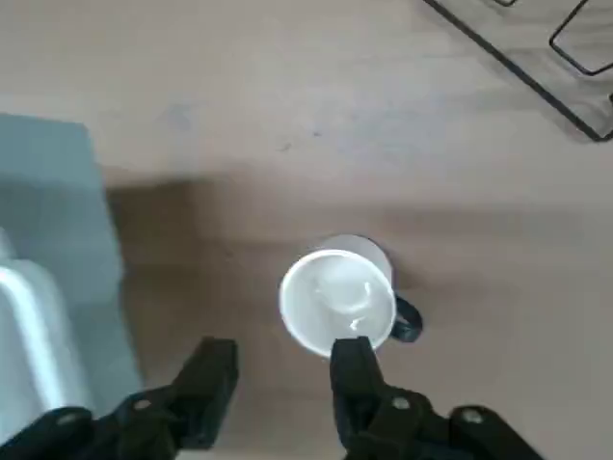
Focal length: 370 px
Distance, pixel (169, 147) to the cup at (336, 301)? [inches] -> roughly 9.7 in
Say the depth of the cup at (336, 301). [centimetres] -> roughly 39.2 cm
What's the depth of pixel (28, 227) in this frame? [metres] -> roughly 0.198 m
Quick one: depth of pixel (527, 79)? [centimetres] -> roughly 31.7 cm
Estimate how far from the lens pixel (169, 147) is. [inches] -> roughly 16.0 in
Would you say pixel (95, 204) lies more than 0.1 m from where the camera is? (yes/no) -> yes
